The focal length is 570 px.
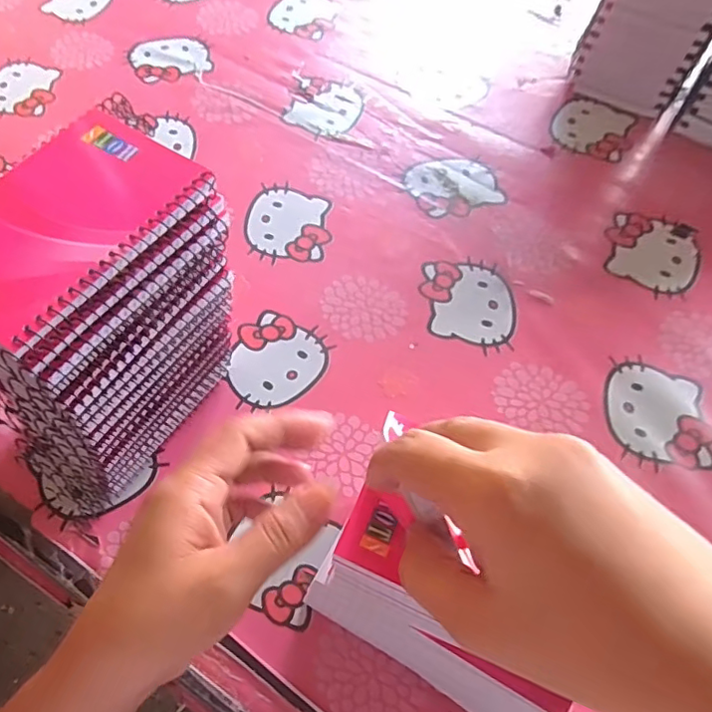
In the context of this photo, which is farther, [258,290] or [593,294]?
[593,294]

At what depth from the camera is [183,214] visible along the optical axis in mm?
276

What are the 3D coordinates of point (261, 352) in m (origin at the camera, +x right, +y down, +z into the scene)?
(-0.075, -0.002, 0.442)

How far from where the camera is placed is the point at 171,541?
0.20 meters

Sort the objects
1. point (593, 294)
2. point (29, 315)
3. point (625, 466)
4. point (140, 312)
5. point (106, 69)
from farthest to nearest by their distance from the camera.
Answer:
point (106, 69) > point (593, 294) > point (625, 466) > point (140, 312) > point (29, 315)

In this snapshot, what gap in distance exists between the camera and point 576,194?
0.59m

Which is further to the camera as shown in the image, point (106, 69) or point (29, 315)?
point (106, 69)

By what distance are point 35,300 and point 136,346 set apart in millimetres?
68

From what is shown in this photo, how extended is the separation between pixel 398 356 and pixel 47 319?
0.28 meters

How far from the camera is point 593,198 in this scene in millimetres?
595

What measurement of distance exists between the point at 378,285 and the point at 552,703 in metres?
0.32

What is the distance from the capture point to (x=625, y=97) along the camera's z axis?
0.67m

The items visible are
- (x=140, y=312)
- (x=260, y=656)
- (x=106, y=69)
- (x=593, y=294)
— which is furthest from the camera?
(x=106, y=69)

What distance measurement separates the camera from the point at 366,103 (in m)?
0.63

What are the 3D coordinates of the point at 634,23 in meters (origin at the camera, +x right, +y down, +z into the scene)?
(0.226, -0.276, 0.626)

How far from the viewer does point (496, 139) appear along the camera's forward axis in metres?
0.62

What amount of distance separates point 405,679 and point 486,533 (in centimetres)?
20.3

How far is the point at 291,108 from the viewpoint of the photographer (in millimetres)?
613

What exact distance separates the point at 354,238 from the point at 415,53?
10.60 inches

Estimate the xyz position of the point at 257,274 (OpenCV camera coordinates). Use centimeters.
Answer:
(-8.6, -6.5, 48.8)

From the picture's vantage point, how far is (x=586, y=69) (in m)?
0.66

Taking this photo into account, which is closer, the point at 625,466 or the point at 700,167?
the point at 625,466

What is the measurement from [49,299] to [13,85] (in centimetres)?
48.6
